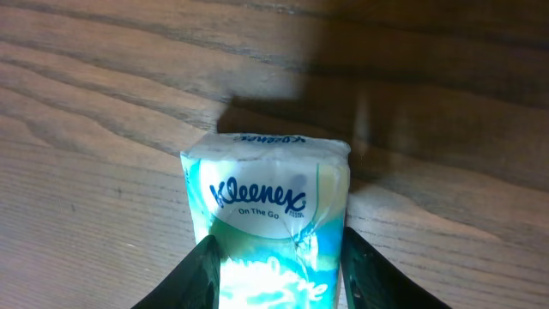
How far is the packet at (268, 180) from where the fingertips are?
about 30 millimetres
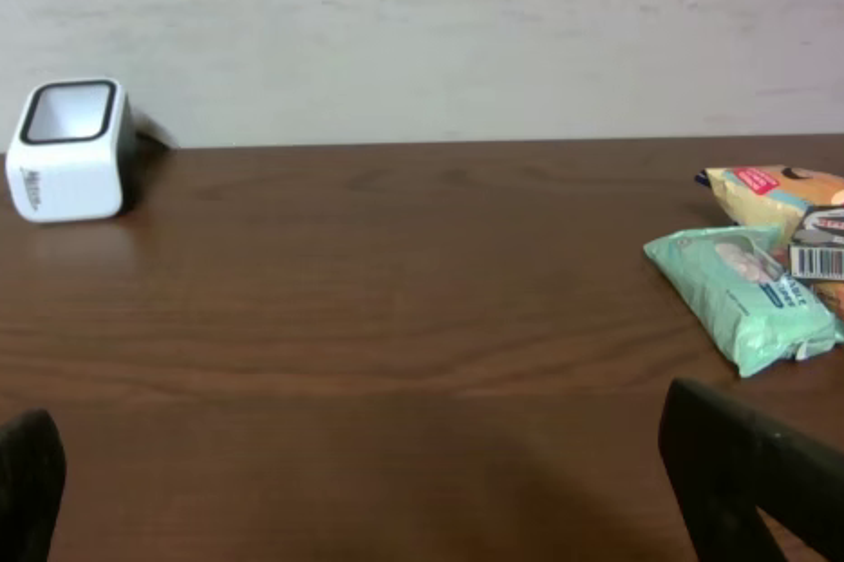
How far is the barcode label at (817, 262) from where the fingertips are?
about 355 millimetres
